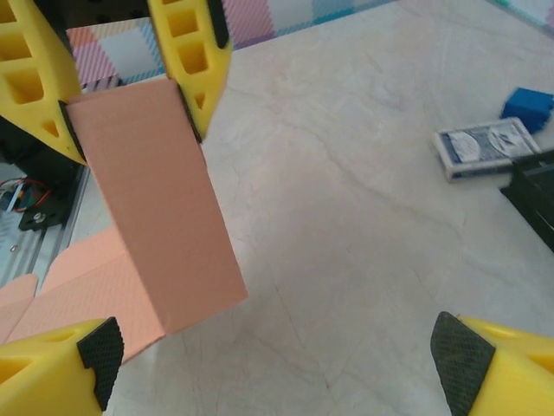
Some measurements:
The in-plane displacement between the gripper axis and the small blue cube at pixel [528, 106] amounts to 27.1cm to the right and 1.2cm up.
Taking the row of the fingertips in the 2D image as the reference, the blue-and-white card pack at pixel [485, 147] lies above it.
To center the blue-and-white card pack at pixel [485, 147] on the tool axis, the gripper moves 22.0cm to the right and 2.6cm down.
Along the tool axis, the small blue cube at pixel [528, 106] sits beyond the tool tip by 30.6cm.
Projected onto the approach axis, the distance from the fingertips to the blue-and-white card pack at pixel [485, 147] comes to 28.0cm.
